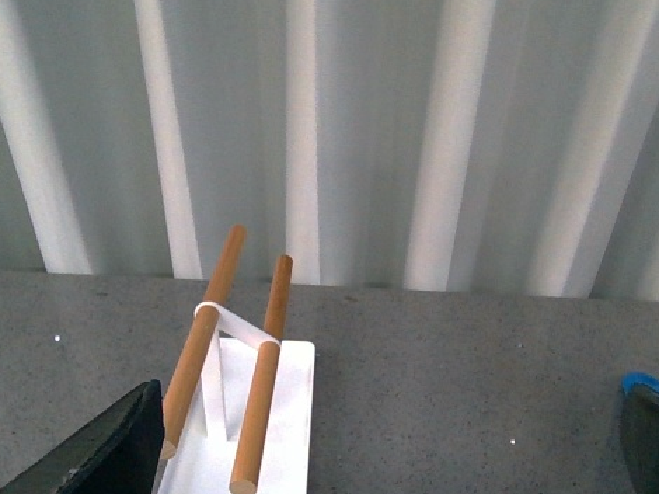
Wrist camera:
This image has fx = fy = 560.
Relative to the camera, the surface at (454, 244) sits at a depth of 0.651 metres.
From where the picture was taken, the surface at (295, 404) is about 0.495 metres away.
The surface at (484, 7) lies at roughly 0.524 metres from the camera.
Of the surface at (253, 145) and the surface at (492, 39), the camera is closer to the surface at (492, 39).
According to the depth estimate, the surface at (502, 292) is 0.719 metres from the camera.
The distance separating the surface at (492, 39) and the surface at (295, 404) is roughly 0.387 metres.
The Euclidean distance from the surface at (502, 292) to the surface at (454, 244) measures 0.120 metres.
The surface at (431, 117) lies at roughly 0.594 metres from the camera.
